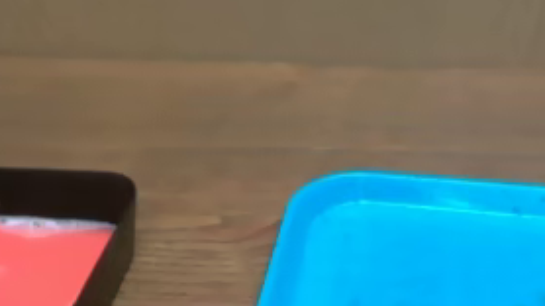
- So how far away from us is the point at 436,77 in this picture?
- Roughly 58.2 cm
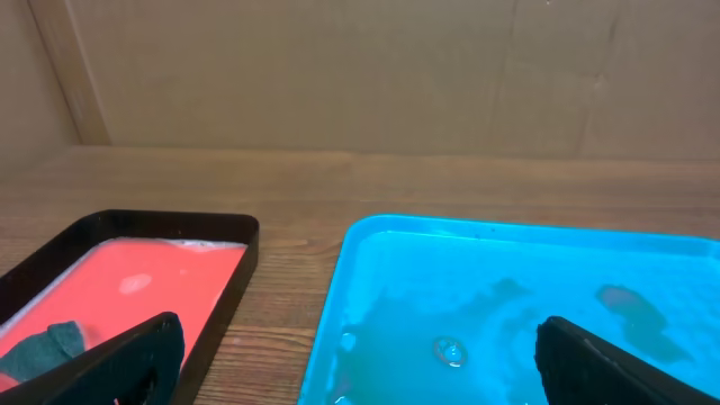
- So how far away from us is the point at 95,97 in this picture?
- Roughly 62.7 cm
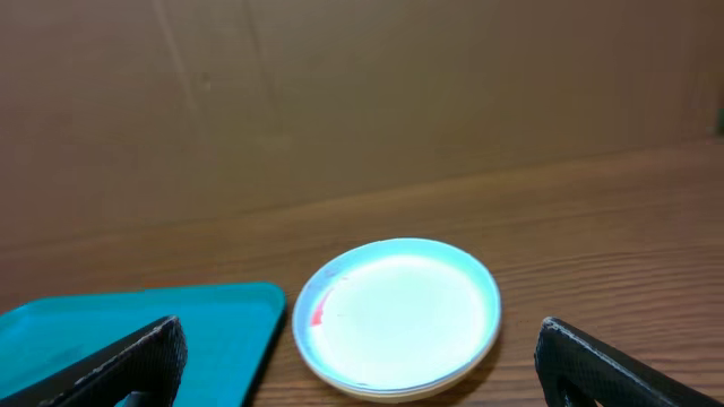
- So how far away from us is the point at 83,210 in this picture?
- Roughly 71.2 cm
